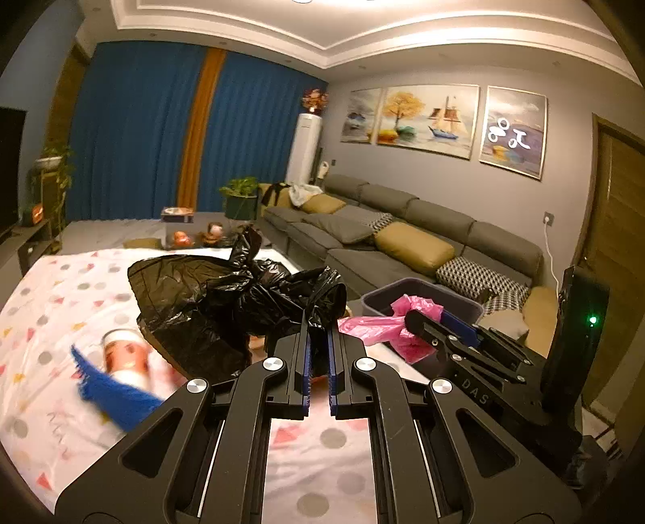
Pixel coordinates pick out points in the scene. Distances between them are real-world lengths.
Query: Please estimate how far the spot at pixel (292,102) lies from the spot at pixel (490,180). Roughly is fine.
Result: approx. 2.9 m
Query: Please estimate how far the spot at pixel (236,100) lies from the spot at pixel (304,205). Roughly is fine.
Result: approx. 1.8 m
Query: Please estimate how far the spot at pixel (142,241) lies from the spot at pixel (159,190). Roughly is fine.
Result: approx. 1.4 m
Query: How much distance separates the camera from the spot at pixel (304,205)? Roughly is fine.
Result: approx. 2.7 m
Query: What's the distance from my viewpoint to the spot at pixel (142,241)? Roughly is fine.
Result: approx. 1.5 m
Query: please estimate depth for the spot at pixel (292,102)
Roughly is fine.
Result: approx. 3.1 m
Query: Where along the depth axis is the spot at pixel (490,180), counting from the camera? Roughly is fine.
Result: approx. 1.6 m
Query: For this photo, is the spot at pixel (159,190) or the spot at pixel (296,163) closer to the camera?
Result: the spot at pixel (159,190)
